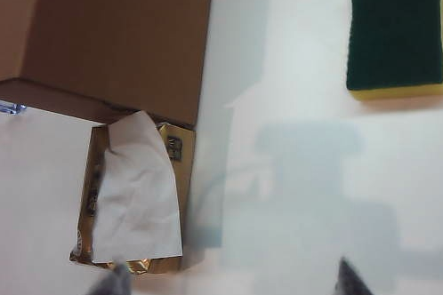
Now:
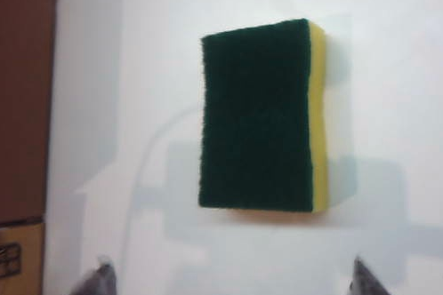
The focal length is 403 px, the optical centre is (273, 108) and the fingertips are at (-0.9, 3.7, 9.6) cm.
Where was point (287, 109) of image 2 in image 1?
[423, 16]
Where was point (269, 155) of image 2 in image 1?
[406, 48]
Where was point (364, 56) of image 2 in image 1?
out of view
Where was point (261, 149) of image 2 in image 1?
[400, 45]
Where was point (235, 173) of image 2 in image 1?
[376, 64]
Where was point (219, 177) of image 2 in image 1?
[362, 69]
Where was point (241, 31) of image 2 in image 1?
out of view
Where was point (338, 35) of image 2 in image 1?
out of view
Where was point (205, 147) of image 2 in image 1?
[352, 48]
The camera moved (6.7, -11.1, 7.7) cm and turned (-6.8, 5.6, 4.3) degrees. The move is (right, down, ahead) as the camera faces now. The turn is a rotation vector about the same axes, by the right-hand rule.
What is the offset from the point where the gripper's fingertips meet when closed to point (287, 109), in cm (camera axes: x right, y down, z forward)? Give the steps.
In image 1: (423, 16)
Lens distortion: small
Without the rotation = (423, 16) rotated by (6.8, -5.6, -4.3) degrees = (375, -42)
Shift in y = -42 - 109 = -151 px
Pixels from centre = -42 - 108 = -150 px
Depth = (focal length · move down - pixels from centre · move ahead) / shift = (403 · (-11.1) - (-150) · 7.7) / (-151) = (-4473.3 - (-1155)) / (-151) = -3318.3 / (-151) = 22.0 cm
Right of the camera = (x - centre x) · depth / focal length = (287 - 273) · 22.0 / 403 = 0.8 cm
Down from the camera = (y - centre y) · depth / focal length = (109 - 108) · 22.0 / 403 = 0.1 cm
From the fingertips = (right, down, depth) - fingertips = (0.8, 0.1, 22.0) - (-0.9, 3.7, 9.6) = (1.7, -3.6, 12.4) cm
If I closed now, would that point be between the fingertips? no
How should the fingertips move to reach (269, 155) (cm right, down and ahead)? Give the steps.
In image 1: (406, 48)
Lens distortion: small
Without the rotation = (406, 48) rotated by (6.8, -5.6, -4.3) degrees = (360, -8)
Shift in y = -8 - 155 = -163 px
Pixels from centre = -8 - 108 = -116 px
Depth = (focal length · move down - pixels from centre · move ahead) / shift = (403 · (-11.1) - (-116) · 7.7) / (-163) = (-4473.3 - (-893.2)) / (-163) = -3580.1 / (-163) = 22.0 cm
Right of the camera = (x - centre x) · depth / focal length = (269 - 273) · 22.0 / 403 = -0.2 cm
Down from the camera = (y - centre y) · depth / focal length = (155 - 108) · 22.0 / 403 = 2.6 cm
From the fingertips = (right, down, depth) - fingertips = (-0.2, 2.6, 22.0) - (-0.9, 3.7, 9.6) = (0.7, -1.1, 12.4) cm
If I closed now, would that point be between the fingertips? no
